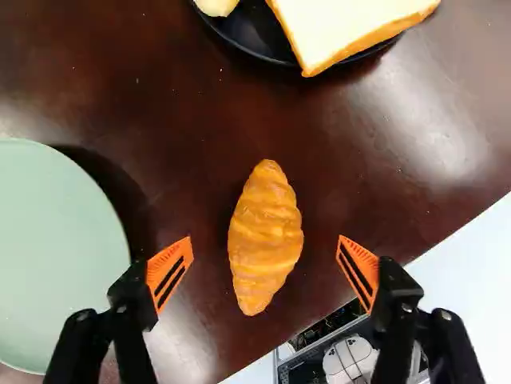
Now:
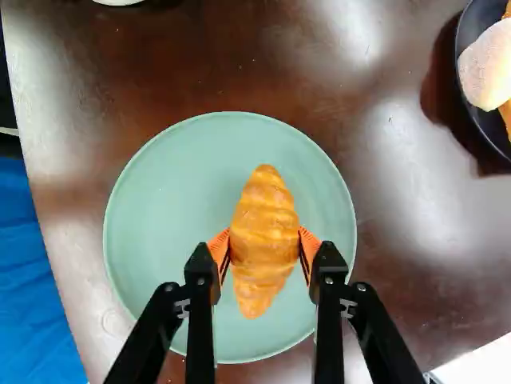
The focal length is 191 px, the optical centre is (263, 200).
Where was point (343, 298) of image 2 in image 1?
on the gripper
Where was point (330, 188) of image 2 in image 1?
[81, 186]
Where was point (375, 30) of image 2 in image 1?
out of view
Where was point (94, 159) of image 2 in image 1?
out of view
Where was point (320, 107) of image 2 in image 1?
[60, 101]
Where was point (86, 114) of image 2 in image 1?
out of view
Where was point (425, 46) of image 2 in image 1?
out of view
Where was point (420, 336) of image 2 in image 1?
hidden
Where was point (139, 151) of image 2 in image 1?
out of view
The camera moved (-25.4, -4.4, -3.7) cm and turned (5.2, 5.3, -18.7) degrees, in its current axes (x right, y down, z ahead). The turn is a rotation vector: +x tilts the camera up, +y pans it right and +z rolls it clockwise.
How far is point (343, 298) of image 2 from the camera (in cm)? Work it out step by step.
Same point in image 1: it moves with the camera, so can't triangulate
Depth by eye ≈ 11.7 cm
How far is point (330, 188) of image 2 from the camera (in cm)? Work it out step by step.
Same point in image 1: (81, 186)
Lens distortion: small
Without the rotation = (81, 186) rotated by (-5.2, -5.3, 18.7) degrees = (61, 137)
Shift in x = 61 - 330 = -269 px
Pixels from centre = 61 - 263 = -202 px
Depth = (focal length × move right - pixels from centre × move ahead) / shift = (191 × (-25.4) - (-202) × (-3.7)) / (-269) = (-4851.4 - 747.4) / (-269) = -5598.8 / (-269) = 20.8 cm
